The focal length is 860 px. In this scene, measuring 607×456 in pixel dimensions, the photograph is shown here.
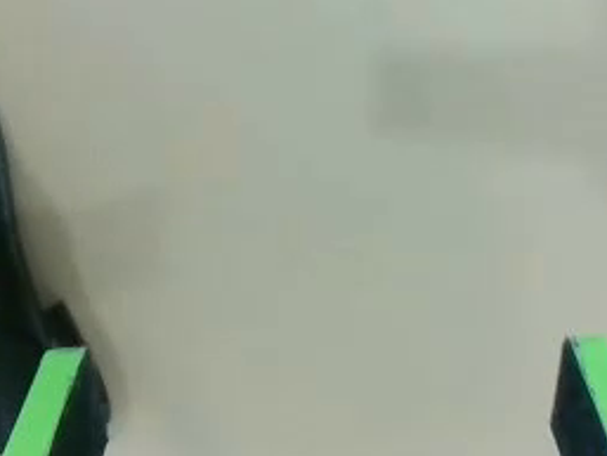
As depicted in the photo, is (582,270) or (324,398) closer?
(582,270)

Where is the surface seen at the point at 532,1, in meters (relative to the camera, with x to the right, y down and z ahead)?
(0.076, -0.074, 0.270)

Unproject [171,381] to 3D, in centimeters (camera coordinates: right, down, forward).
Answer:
(-5.8, 6.9, 37.4)

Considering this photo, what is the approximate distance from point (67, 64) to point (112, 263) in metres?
0.09

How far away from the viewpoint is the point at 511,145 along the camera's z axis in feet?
0.96

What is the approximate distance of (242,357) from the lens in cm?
35.9

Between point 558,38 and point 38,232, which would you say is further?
point 38,232

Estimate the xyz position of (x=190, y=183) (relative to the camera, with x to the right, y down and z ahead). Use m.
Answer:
(-0.044, -0.017, 0.332)

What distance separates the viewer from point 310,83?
30.2cm

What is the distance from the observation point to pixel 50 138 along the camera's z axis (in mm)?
341

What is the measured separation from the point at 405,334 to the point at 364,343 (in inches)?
0.67

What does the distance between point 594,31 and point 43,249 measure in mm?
243

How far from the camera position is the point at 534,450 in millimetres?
340

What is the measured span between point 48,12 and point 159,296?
125 millimetres

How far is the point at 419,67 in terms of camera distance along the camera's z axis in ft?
0.95

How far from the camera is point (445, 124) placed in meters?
0.29

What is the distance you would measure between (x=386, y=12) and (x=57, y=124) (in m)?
0.14

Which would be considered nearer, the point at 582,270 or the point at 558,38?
the point at 558,38

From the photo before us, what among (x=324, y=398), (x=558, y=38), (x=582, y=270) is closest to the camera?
(x=558, y=38)

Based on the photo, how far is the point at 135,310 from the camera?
36.4 centimetres

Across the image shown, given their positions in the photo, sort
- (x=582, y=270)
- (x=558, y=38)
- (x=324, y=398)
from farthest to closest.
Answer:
(x=324, y=398) → (x=582, y=270) → (x=558, y=38)

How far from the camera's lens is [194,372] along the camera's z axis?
0.37 meters

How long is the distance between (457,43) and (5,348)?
0.683 ft
